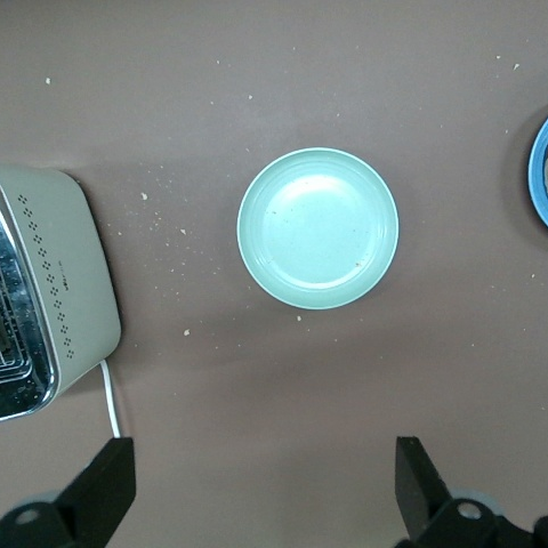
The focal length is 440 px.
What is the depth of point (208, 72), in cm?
53.4
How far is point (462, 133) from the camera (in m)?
0.546
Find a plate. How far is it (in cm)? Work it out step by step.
Location: (317, 217)
Endpoints: (317, 148), (317, 308)
Span in pixels = 308 − 148 = 160 px
Real span ≈ 19.8 cm
Distance from the camera = focal length × real span ÷ span in pixels = 440 × 19.8 ÷ 160 = 54.5 cm
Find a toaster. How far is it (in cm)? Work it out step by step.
Location: (23, 313)
Endpoints: (23, 167), (23, 414)
Span in pixels = 414 − 167 = 247 px
Real span ≈ 24.6 cm
Distance from the camera = focal length × real span ÷ span in pixels = 440 × 24.6 ÷ 247 = 43.8 cm
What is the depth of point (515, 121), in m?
0.544
